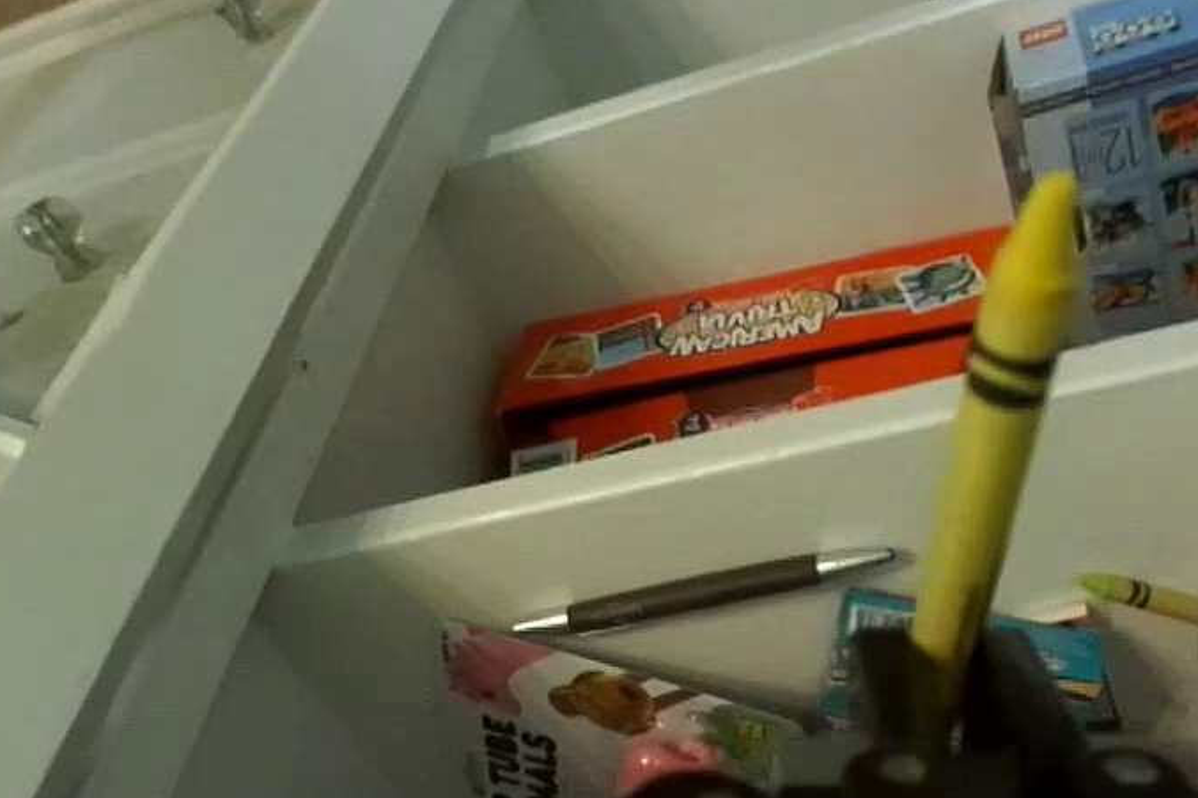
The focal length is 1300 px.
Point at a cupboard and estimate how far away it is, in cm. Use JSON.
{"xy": [89, 559], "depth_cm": 36.7}
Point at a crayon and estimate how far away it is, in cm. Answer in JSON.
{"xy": [987, 440], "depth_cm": 13.9}
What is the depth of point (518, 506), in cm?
43.0
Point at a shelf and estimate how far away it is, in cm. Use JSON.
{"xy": [475, 575], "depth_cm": 44.9}
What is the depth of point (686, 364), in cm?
64.8
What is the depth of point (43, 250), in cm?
59.6
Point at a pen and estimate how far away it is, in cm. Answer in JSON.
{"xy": [709, 594], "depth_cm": 43.7}
